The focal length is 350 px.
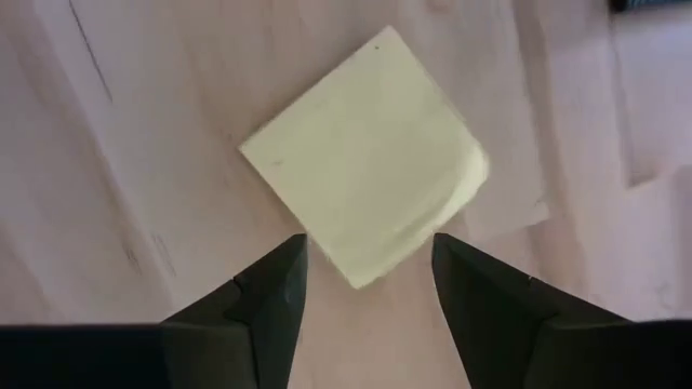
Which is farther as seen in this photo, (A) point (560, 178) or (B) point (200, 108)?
(A) point (560, 178)

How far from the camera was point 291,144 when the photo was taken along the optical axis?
145mm

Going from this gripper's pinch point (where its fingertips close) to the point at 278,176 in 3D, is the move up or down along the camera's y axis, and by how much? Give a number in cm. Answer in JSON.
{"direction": "up", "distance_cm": 2.6}

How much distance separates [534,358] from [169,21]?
0.498 ft

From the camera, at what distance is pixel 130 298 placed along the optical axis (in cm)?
14.7

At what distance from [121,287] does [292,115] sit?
0.101 metres

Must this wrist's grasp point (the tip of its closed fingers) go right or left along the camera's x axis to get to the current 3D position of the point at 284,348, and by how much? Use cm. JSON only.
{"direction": "left", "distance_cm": 2.4}

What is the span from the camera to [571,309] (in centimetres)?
6.1

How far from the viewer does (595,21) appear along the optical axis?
0.154 meters

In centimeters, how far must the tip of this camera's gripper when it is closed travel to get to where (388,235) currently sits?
5.1

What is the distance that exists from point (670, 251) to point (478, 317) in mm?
178

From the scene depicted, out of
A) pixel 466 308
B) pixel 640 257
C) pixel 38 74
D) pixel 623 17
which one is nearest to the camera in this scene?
pixel 466 308

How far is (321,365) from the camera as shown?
167 millimetres

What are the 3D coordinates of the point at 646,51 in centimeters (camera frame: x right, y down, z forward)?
(13.9, -6.6, 16.1)

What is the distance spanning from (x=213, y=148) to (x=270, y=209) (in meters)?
0.034

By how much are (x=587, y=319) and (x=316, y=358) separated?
13.3 cm

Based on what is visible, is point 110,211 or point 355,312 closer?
point 110,211

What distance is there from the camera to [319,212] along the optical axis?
152 millimetres

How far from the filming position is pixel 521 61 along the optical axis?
0.502 feet

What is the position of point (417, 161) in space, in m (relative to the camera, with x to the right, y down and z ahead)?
(0.032, -0.014, 0.155)

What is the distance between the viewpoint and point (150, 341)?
0.116 ft

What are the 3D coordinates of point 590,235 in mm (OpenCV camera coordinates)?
(124, 21, 175)

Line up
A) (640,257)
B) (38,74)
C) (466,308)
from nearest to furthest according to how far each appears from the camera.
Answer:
(466,308) < (38,74) < (640,257)

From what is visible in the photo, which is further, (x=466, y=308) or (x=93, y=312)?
(x=93, y=312)

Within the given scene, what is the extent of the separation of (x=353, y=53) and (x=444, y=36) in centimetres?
4.0

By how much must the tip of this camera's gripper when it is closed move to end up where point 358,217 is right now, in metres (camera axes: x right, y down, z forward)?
(-0.004, -0.008, 0.046)

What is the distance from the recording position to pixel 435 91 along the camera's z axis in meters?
0.150
